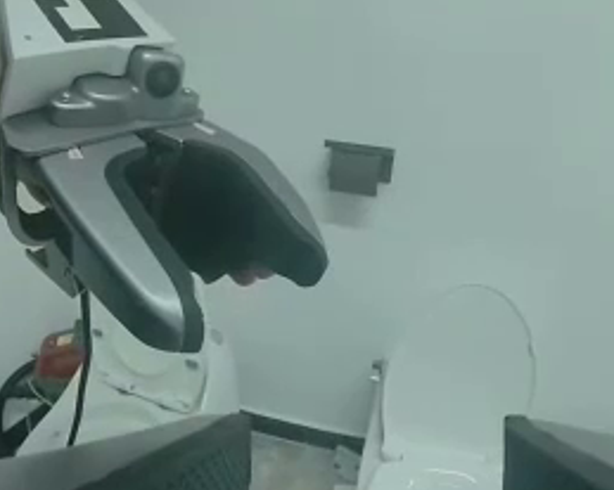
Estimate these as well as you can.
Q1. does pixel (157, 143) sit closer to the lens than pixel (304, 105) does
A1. Yes

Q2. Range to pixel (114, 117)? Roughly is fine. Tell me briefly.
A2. Looks like 16 centimeters.

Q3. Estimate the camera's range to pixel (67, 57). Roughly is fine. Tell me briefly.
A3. Roughly 14 centimeters from the viewpoint.

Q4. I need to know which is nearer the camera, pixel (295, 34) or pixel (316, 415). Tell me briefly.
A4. Should be pixel (295, 34).

